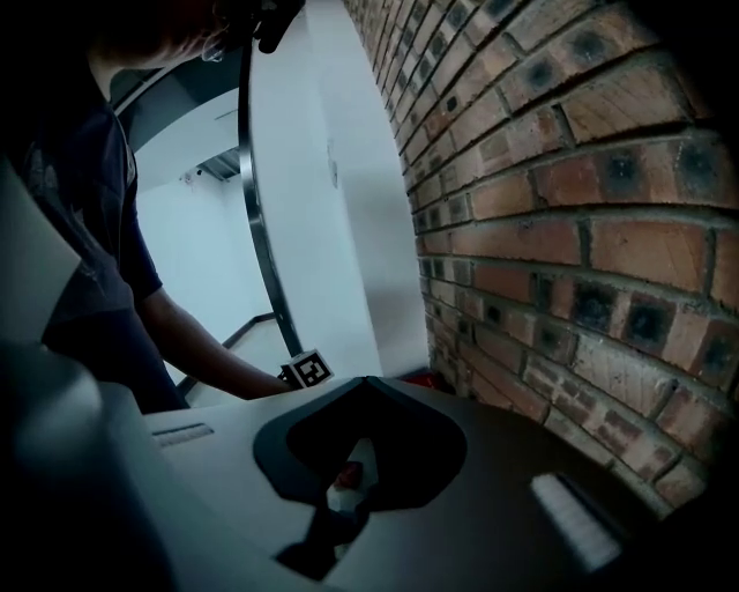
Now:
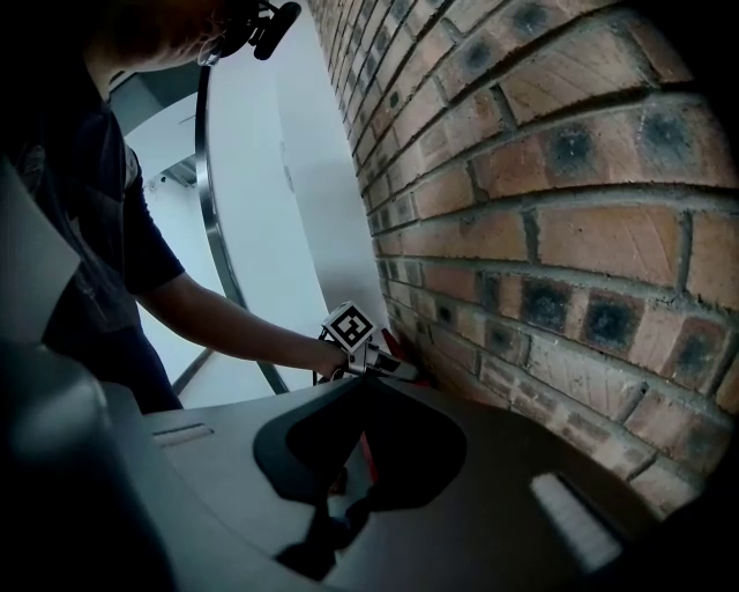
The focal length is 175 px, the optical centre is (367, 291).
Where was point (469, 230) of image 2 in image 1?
[527, 234]
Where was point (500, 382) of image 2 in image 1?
[544, 381]
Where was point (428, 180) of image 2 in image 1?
[487, 184]
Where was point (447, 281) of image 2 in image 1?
[499, 281]
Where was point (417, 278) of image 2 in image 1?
[466, 277]
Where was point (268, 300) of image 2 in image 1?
[308, 293]
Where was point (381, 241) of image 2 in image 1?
[427, 239]
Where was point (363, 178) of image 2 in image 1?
[411, 177]
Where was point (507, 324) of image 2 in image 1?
[557, 324]
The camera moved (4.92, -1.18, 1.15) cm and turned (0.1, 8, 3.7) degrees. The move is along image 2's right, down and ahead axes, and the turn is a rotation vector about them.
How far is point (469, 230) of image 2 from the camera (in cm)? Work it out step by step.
Same point in image 1: (527, 234)
Lens distortion: too large to triangulate
Depth by eye: about 18.3 cm
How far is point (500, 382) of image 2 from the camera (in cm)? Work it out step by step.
Same point in image 1: (544, 381)
Lens distortion: too large to triangulate
Depth by eye: about 18.6 cm
